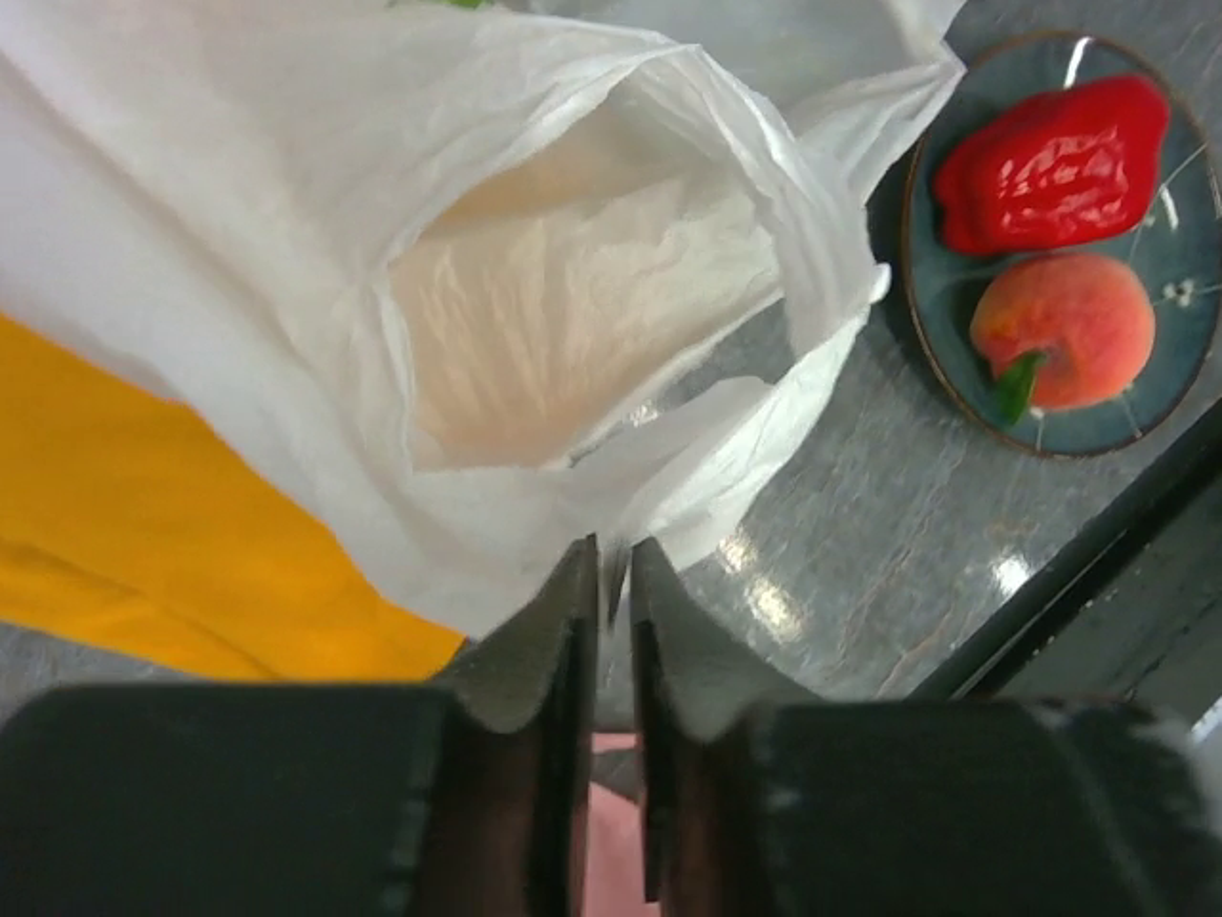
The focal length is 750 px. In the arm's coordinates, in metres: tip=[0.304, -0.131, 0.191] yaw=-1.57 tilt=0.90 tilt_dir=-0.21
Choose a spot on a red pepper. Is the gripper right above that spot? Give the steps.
Red pepper: at (1058, 172)
Spot straight below the gripper: (613, 554)
Error right in the picture ≈ 0.224 m
Error up in the picture ≈ 0.139 m
Picture right, in the arm's axes = (cos(yaw), sin(yaw)) = (cos(-1.57), sin(-1.57)) = (0.001, -1.000)
Picture up, in the arm's axes = (-sin(yaw), cos(yaw)) = (1.000, 0.001)
Move = error right × picture right + error up × picture up = 0.224 × (0.001, -1.000) + 0.139 × (1.000, 0.001) = (0.139, -0.224) m
New position = tip + move = (0.304, -0.131) + (0.139, -0.224) = (0.443, -0.355) m
Distance to move = √(0.139² + (-0.224)²) = 0.264 m
Lined up (within 0.02 m)? 0.264 ≥ 0.02, so no
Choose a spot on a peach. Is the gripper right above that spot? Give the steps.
Peach: at (1062, 319)
Spot straight below the gripper: (613, 554)
Error right in the picture ≈ 0.229 m
Error up in the picture ≈ 0.078 m
Picture right, in the arm's axes = (cos(yaw), sin(yaw)) = (cos(-1.57), sin(-1.57)) = (0.001, -1.000)
Picture up, in the arm's axes = (-sin(yaw), cos(yaw)) = (1.000, 0.001)
Move = error right × picture right + error up × picture up = 0.229 × (0.001, -1.000) + 0.078 × (1.000, 0.001) = (0.078, -0.229) m
New position = tip + move = (0.304, -0.131) + (0.078, -0.229) = (0.382, -0.360) m
Distance to move = √(0.078² + (-0.229)²) = 0.242 m
Lined up (within 0.02 m)? 0.242 ≥ 0.02, so no
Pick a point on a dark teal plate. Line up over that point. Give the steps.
Dark teal plate: at (1173, 249)
Spot straight below the gripper: (613, 554)
Error right in the picture ≈ 0.362 m
Error up in the picture ≈ 0.133 m
Picture right, in the arm's axes = (cos(yaw), sin(yaw)) = (cos(-1.57), sin(-1.57)) = (0.001, -1.000)
Picture up, in the arm's axes = (-sin(yaw), cos(yaw)) = (1.000, 0.001)
Move = error right × picture right + error up × picture up = 0.362 × (0.001, -1.000) + 0.133 × (1.000, 0.001) = (0.133, -0.362) m
New position = tip + move = (0.304, -0.131) + (0.133, -0.362) = (0.437, -0.493) m
Distance to move = √(0.133² + (-0.362)²) = 0.386 m
Already lined up (within 0.02 m)? 0.386 ≥ 0.02, so no
